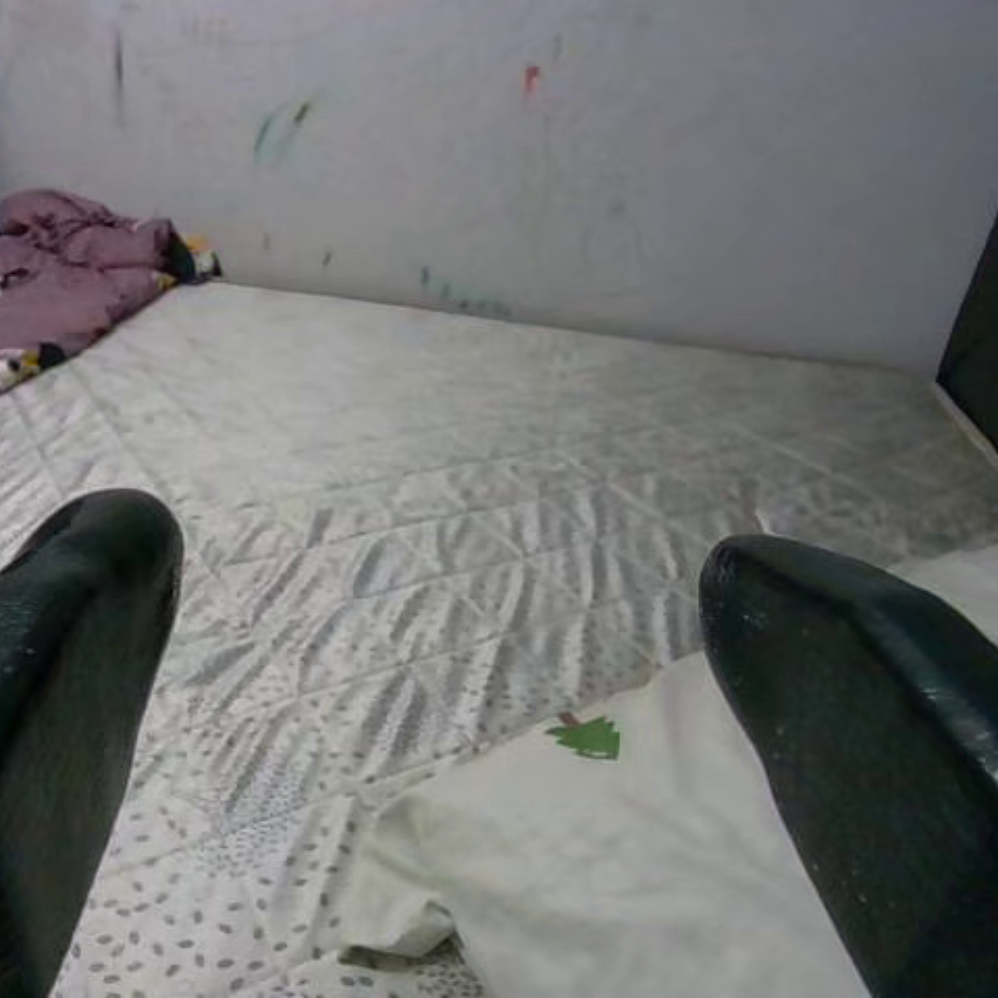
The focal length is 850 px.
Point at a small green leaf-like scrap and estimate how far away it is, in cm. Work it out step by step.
Position in the image: (591, 739)
Opposite edges: (558, 739), (620, 739)
Size in the image = 620 - 558 = 62 px
True size ≈ 3.5 cm
Depth = focal length × true size / size in the image = 850 × 3.5 / 62 = 48.0 cm
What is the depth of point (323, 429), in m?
1.07
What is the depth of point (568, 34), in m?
1.28
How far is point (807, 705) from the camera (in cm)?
7.9
